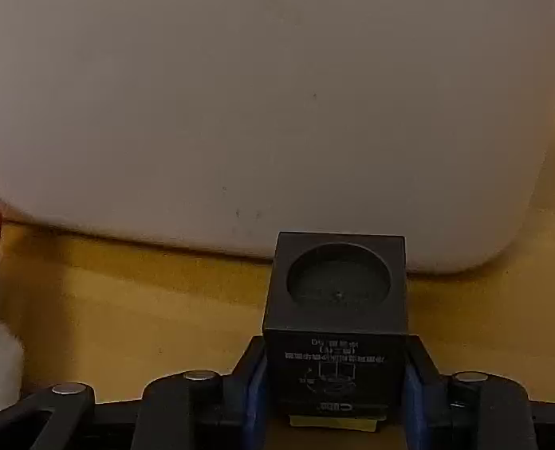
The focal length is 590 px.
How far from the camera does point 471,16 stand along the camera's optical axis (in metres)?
0.12

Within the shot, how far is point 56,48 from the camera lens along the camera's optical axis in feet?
0.48

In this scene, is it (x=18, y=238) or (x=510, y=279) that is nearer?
(x=510, y=279)

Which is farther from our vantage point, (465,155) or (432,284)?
(432,284)

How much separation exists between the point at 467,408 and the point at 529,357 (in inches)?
3.37

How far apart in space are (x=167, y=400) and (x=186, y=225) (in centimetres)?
10.5

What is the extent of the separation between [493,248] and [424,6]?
3.65 inches

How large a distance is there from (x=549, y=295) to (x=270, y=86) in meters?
0.12

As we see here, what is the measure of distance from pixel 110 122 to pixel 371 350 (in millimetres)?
96

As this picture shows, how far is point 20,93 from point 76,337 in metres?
0.08

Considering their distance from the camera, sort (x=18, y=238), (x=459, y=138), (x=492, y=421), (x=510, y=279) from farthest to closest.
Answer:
(x=18, y=238) → (x=510, y=279) → (x=459, y=138) → (x=492, y=421)

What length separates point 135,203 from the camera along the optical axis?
187 mm

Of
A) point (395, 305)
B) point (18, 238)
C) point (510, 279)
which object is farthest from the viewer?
point (18, 238)

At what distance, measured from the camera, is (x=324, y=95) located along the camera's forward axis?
14.1 centimetres

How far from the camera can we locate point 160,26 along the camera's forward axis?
13.4 cm

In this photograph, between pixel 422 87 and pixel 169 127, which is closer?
pixel 422 87

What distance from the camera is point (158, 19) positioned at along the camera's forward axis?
13.3cm

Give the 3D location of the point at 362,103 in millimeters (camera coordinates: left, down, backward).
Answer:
(-20, -29, -141)

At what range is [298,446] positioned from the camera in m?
0.15

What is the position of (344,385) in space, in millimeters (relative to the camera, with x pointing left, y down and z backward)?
(-14, 34, -123)

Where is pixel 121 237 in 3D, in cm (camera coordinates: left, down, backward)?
(5.5, 0.5, -20.6)

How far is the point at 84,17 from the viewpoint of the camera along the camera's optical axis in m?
0.14

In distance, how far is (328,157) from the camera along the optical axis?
0.509 feet
